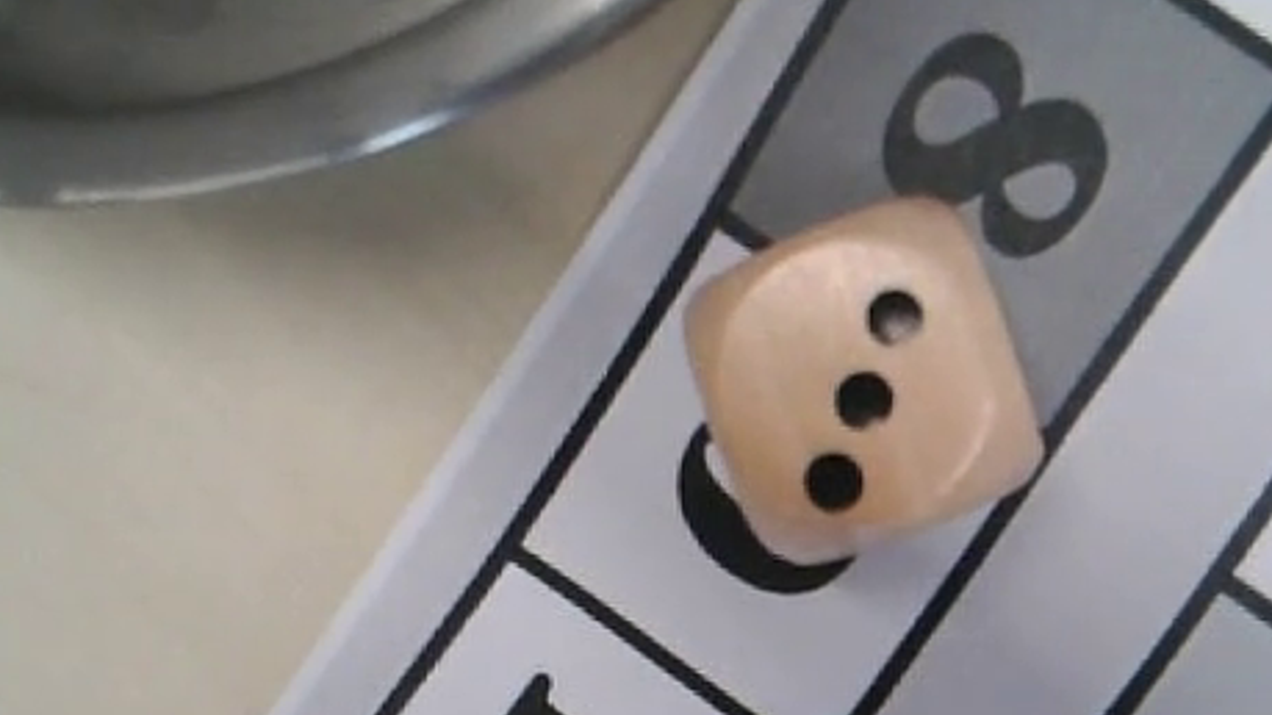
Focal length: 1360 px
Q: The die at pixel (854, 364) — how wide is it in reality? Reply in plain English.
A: The width across the die at pixel (854, 364) works out to 1.1 inches.
